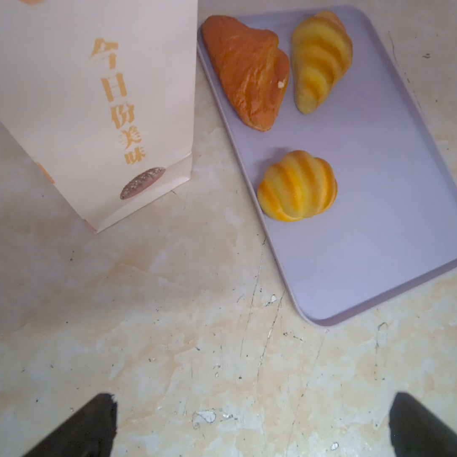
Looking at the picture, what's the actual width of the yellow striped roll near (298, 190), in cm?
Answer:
8.3
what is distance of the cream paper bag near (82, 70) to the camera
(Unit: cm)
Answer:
14.0
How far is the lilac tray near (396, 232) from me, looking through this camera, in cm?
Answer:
34.5
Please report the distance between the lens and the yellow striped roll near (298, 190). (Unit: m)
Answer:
0.285
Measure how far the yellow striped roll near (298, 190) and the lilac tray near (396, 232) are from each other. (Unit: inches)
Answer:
5.8
